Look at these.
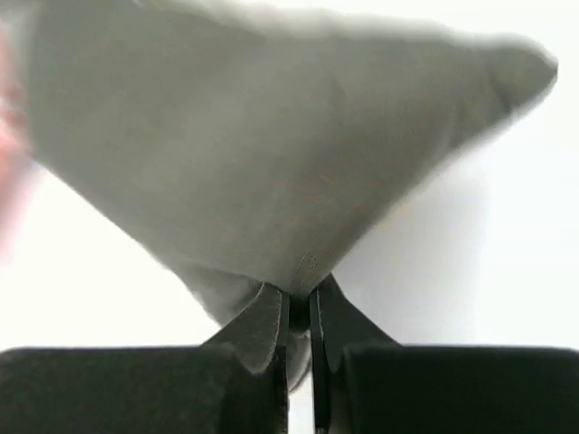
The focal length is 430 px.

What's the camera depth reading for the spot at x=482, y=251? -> About 0.247 meters
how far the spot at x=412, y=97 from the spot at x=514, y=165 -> About 0.082 meters
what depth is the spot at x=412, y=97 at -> About 0.202 meters
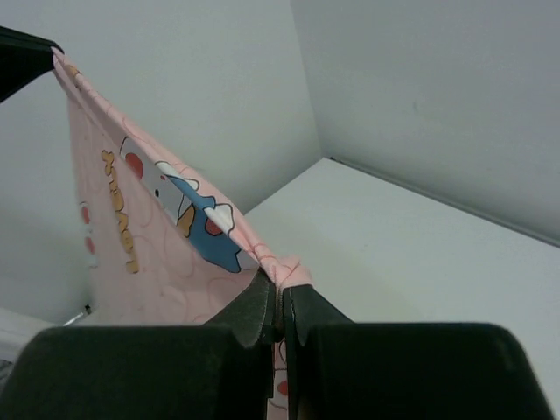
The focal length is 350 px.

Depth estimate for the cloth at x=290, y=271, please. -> About 0.123 meters
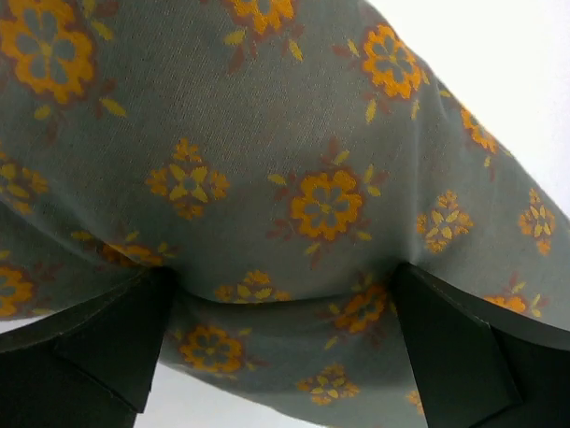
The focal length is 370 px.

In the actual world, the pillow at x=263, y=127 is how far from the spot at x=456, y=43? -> About 0.116 meters
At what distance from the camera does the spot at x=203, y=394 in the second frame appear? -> About 0.031 meters
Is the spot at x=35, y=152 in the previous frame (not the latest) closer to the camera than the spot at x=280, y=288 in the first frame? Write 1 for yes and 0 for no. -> 0
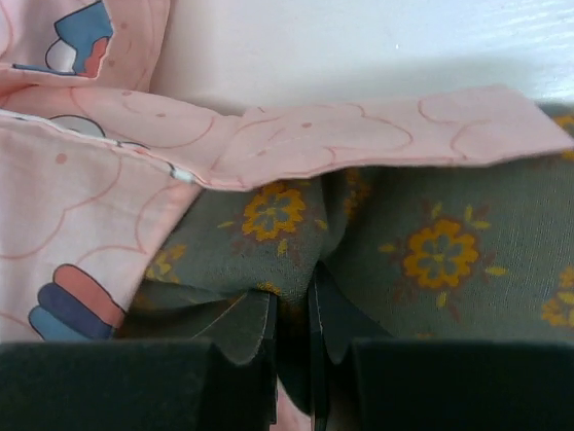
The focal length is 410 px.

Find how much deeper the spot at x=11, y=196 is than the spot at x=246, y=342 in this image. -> About 0.078 meters
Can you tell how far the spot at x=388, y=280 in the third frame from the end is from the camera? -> About 0.707 meters
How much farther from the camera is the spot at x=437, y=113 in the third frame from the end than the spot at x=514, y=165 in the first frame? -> 0.527 meters
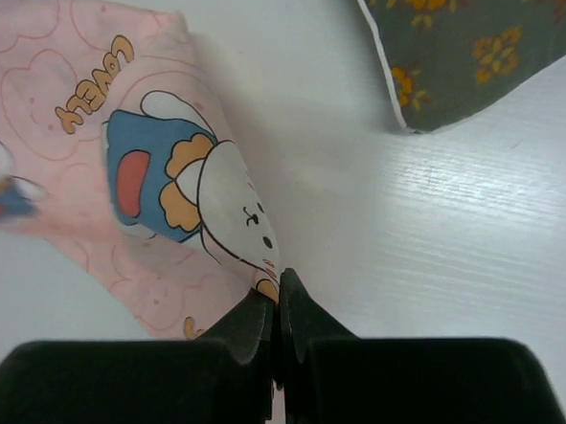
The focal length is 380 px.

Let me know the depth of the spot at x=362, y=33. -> About 0.234 meters
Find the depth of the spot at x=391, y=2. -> About 0.179 meters
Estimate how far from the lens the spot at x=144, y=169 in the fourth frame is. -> About 0.148 meters
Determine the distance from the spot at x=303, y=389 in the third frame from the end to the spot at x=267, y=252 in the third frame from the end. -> About 0.062 meters
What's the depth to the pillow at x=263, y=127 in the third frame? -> About 0.107 meters
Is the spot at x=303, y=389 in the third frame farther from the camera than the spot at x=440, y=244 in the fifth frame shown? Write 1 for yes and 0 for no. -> 0
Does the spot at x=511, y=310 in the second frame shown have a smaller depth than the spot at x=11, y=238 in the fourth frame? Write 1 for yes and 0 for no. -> 0
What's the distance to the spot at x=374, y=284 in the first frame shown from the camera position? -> About 0.276 meters
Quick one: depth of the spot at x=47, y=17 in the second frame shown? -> About 0.607 meters
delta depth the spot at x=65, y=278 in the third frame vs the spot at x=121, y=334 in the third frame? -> About 0.026 meters
